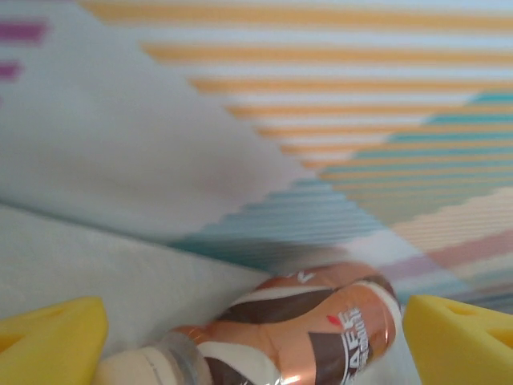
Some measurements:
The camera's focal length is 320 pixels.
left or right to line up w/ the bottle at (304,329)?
Right.
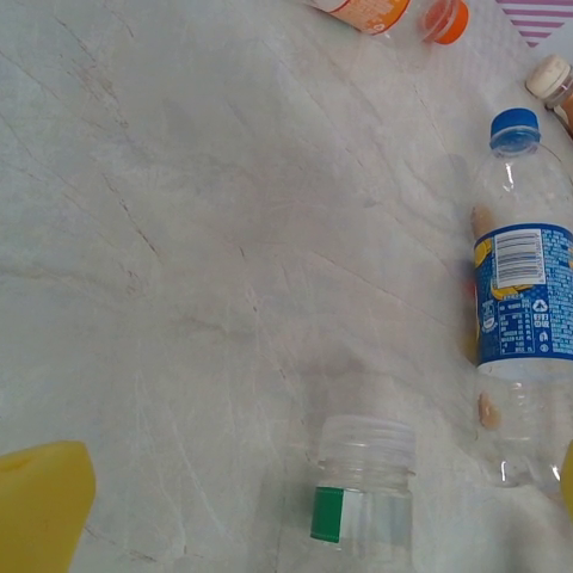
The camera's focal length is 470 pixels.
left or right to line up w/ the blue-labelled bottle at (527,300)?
Right.
